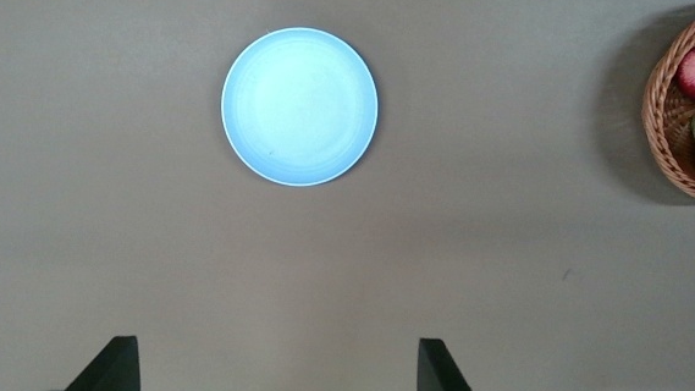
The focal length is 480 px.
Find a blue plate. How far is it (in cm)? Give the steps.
Location: (299, 95)
Edges: (299, 28), (299, 185)
Span in the image = 185 − 28 = 157 px
Real span ≈ 19.7 cm
Depth = focal length × real span / span in the image = 480 × 19.7 / 157 = 60.2 cm
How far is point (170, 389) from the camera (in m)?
0.72
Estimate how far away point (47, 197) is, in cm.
66.8
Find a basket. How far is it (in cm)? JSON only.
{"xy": [668, 111], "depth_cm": 57.0}
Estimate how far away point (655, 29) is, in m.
0.58
